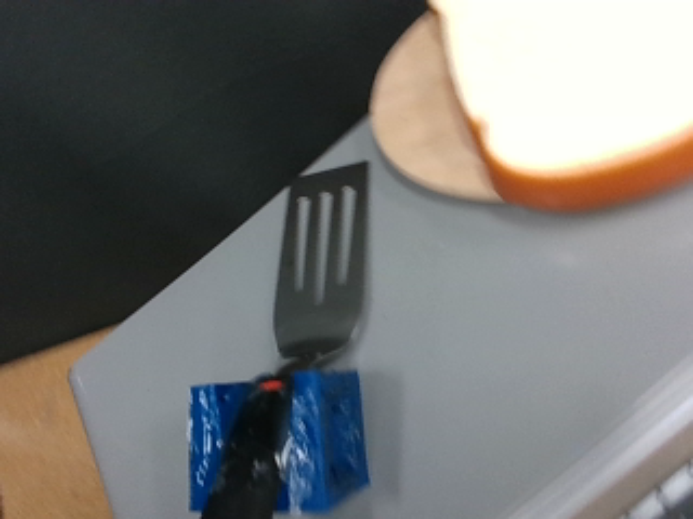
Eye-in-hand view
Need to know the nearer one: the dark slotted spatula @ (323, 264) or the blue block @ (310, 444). the blue block
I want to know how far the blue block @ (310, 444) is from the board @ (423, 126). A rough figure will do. approximately 14 centimetres
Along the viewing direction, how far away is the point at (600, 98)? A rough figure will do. approximately 23 centimetres
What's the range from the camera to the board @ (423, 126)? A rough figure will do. approximately 28 centimetres
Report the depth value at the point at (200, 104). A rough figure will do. approximately 46 centimetres
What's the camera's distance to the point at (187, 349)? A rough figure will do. approximately 30 centimetres
